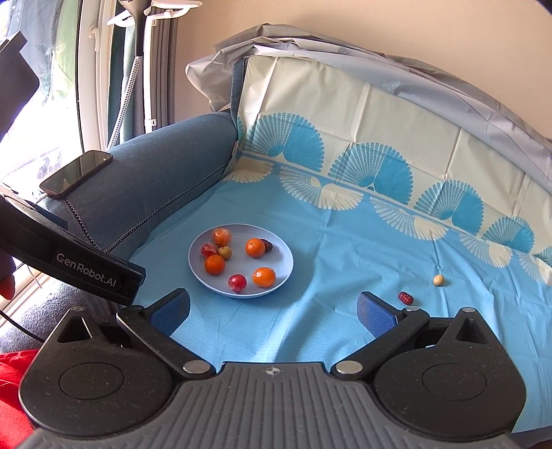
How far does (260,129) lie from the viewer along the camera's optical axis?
31.00 inches

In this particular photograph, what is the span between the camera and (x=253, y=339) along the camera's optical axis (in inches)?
14.64

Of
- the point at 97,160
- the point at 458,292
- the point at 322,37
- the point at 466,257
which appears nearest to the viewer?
the point at 97,160

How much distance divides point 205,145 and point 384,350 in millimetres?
701

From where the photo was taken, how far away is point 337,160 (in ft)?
2.531

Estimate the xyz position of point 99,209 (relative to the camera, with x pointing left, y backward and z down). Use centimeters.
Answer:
(30.2, -37.3, -3.8)

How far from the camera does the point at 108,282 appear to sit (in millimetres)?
110

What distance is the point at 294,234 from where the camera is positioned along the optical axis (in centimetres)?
60.0

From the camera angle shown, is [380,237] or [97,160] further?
[380,237]

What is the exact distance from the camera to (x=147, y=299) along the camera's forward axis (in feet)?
1.278

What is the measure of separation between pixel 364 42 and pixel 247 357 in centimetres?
97.7

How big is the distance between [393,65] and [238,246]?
71.2cm

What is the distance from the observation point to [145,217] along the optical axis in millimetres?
491

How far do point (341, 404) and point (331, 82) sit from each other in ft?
2.698

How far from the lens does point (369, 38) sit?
0.671m

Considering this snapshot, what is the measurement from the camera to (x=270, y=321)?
1.316ft

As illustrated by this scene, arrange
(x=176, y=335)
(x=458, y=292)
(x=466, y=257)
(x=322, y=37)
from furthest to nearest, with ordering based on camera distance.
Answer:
1. (x=322, y=37)
2. (x=466, y=257)
3. (x=458, y=292)
4. (x=176, y=335)

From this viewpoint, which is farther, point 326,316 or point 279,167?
point 279,167

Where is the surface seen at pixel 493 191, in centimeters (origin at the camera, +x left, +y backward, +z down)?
(-73.5, -62.4, -13.3)

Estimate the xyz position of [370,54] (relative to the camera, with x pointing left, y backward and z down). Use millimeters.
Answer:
(-303, -633, -557)

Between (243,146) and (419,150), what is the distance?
1.859 ft

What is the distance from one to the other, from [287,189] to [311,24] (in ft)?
2.095

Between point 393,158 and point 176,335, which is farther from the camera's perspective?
point 393,158
